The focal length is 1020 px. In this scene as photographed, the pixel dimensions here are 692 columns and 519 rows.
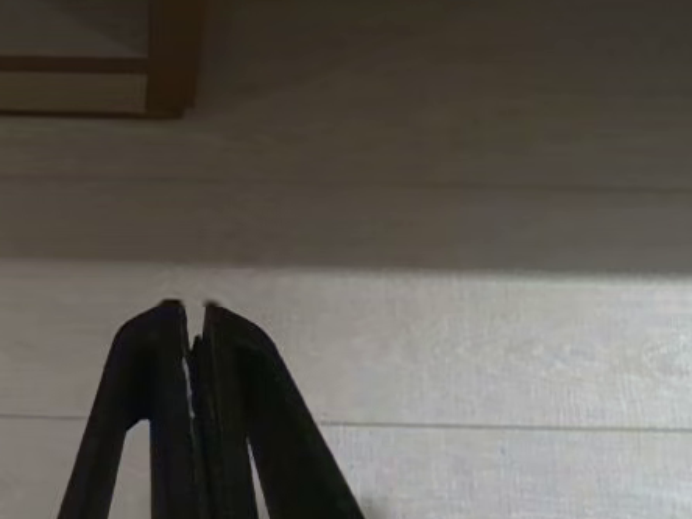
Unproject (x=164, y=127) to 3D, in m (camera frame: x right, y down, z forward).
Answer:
(-0.145, -0.106, 0.811)

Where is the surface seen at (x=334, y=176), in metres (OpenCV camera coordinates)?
(-0.013, -0.064, 0.822)

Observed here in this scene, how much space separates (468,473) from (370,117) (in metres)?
0.29

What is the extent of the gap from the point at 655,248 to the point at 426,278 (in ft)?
0.59

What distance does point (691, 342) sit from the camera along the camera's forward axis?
82.6 cm

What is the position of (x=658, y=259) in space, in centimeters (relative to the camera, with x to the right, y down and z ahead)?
(22.9, 0.3, 85.0)

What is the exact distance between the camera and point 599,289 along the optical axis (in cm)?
82.9

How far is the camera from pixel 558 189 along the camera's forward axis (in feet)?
2.82

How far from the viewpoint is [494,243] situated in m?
0.83

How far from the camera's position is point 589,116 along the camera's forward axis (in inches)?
35.09

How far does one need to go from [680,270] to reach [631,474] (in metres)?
0.17

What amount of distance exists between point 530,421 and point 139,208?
32.8 centimetres

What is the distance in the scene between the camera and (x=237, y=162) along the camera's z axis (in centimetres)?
81.0

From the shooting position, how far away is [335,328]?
0.77 meters

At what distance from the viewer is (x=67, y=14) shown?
2.445 ft

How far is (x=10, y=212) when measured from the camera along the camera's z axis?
0.75m
